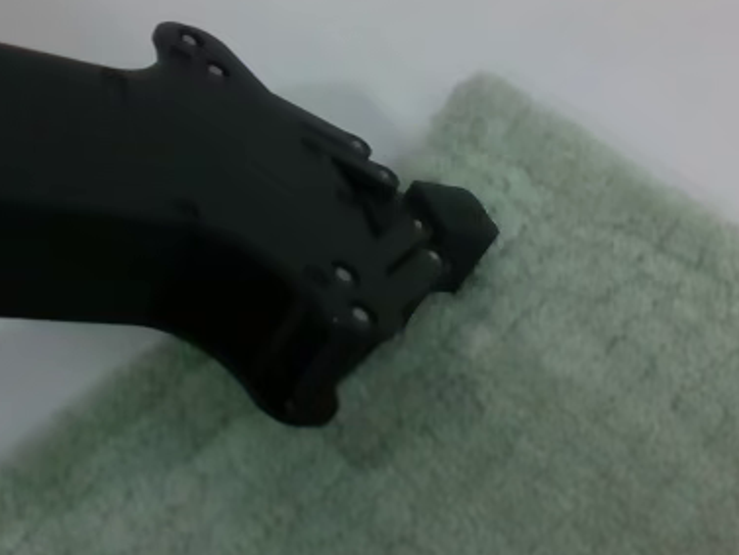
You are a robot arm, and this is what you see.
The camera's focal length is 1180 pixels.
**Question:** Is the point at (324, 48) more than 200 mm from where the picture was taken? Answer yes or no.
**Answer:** Yes.

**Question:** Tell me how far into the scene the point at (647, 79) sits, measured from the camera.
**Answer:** 30.3 cm.

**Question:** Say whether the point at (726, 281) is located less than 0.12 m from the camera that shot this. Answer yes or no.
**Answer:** No.

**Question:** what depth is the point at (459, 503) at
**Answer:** 23.2 cm.

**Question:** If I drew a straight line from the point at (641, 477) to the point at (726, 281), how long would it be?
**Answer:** 5.0 cm.

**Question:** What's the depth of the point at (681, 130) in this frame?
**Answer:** 29.2 cm.

